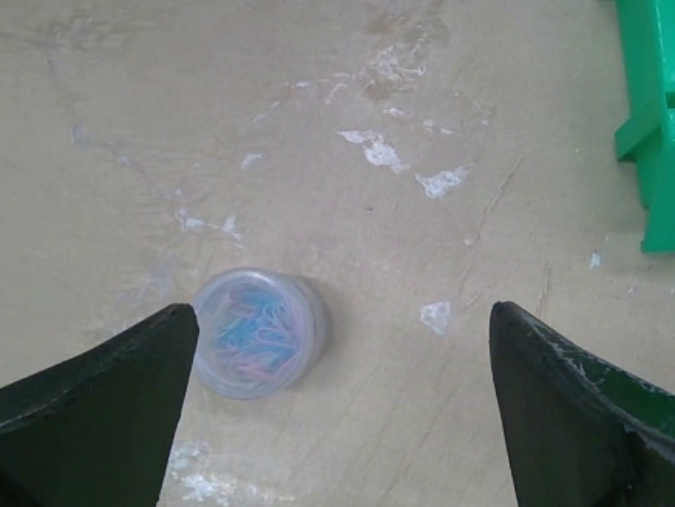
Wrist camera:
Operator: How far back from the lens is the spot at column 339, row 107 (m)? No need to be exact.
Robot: 0.33 m
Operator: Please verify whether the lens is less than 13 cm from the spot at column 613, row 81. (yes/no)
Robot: No
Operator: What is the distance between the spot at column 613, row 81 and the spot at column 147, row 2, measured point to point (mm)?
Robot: 273 mm
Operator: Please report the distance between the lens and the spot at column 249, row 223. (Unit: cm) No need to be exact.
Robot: 33 cm
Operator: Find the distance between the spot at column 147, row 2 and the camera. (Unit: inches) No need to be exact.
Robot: 14 in
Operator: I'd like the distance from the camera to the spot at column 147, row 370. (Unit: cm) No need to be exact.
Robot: 12 cm
